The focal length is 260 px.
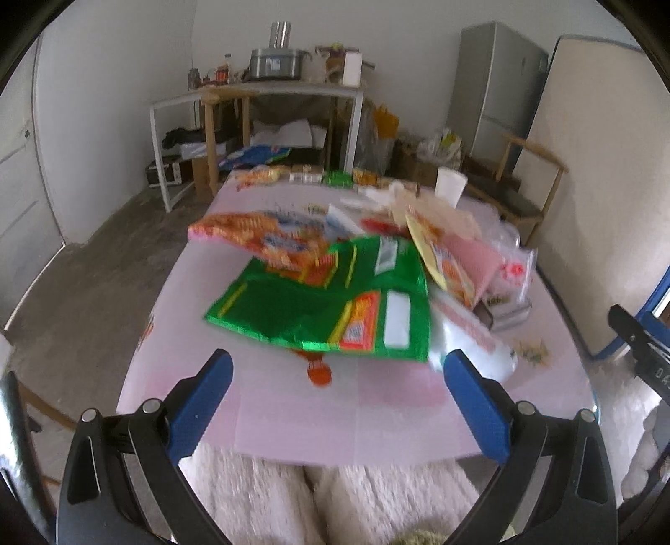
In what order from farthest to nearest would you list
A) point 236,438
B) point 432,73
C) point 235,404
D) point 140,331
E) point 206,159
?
point 432,73, point 206,159, point 140,331, point 235,404, point 236,438

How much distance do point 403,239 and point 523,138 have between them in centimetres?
206.7

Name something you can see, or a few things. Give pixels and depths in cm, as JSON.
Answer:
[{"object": "bench", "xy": [293, 419], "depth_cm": 18.6}]

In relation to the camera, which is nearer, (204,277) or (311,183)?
(204,277)

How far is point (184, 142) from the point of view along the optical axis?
3.592 ft

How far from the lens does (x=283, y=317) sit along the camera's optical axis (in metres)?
0.239

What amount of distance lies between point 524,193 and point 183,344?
6.533 ft

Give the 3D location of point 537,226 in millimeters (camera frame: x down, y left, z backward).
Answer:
(-276, -1004, -963)

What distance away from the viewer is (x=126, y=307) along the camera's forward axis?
0.779m

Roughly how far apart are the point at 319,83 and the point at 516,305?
3.541 ft

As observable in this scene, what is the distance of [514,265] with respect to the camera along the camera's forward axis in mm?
269

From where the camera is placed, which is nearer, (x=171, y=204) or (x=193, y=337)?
(x=193, y=337)

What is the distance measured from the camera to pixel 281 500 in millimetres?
157

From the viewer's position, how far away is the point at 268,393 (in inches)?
7.89

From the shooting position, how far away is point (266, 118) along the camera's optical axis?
1.697m

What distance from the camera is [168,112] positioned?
4.463 feet

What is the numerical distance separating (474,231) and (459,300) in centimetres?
11.9

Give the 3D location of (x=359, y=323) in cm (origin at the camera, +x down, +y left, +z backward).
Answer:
(3.4, -2.0, -21.1)
